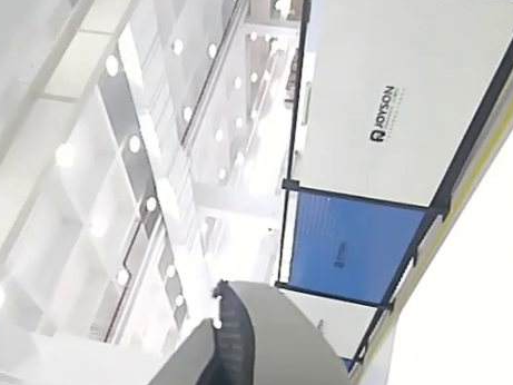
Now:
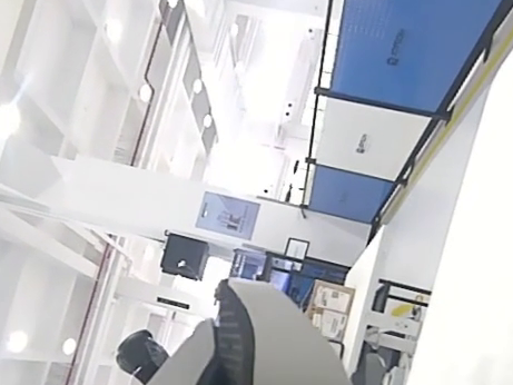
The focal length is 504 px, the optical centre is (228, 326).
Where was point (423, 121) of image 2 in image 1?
[370, 311]
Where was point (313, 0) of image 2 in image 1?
[270, 208]
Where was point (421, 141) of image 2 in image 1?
[371, 327]
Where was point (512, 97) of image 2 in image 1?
[411, 339]
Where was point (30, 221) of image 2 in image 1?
out of view
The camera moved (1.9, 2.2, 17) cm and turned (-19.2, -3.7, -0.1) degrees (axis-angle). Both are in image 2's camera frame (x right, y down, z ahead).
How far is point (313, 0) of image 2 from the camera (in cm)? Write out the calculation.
Match in image 1: (270, 208)
Lens distortion: small
Without the rotation = (270, 208) rotated by (19.2, 3.7, 0.1) degrees = (313, 5)
Disparity in y = 5 - 0 = 5 px, too small to triangulate
Depth by eye ≈ 794.1 cm
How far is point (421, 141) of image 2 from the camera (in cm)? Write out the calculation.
Match in image 1: (371, 327)
Lens distortion: small
Without the rotation = (371, 327) rotated by (19.2, 3.7, 0.1) degrees = (417, 150)
Disparity in y = 150 - 141 = 9 px, too small to triangulate
Depth by eye ≈ 428.2 cm
